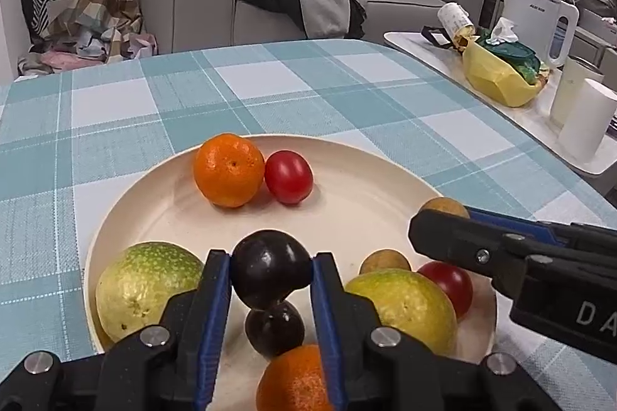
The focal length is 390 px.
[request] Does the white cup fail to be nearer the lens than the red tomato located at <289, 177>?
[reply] Yes
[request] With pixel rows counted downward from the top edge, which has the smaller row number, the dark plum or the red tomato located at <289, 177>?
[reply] The red tomato
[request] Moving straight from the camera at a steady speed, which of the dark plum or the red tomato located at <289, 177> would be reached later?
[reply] The red tomato
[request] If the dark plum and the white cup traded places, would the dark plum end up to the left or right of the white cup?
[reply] Right
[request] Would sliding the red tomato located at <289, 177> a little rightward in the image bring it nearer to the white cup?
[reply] Yes
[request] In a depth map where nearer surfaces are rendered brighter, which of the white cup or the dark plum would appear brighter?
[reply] The dark plum
